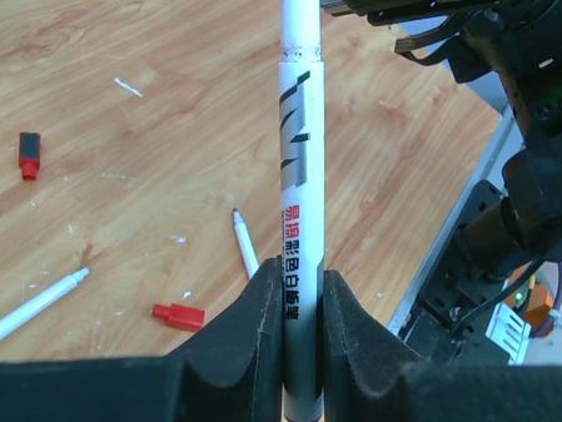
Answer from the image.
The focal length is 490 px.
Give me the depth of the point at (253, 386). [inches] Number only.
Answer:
2.7
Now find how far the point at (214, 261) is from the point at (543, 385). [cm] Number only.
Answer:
34.4
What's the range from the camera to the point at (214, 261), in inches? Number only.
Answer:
14.5
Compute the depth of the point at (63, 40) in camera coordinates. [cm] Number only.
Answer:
41.4
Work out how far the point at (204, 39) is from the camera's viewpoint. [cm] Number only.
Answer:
48.3
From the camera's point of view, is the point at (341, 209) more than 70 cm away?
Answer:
no
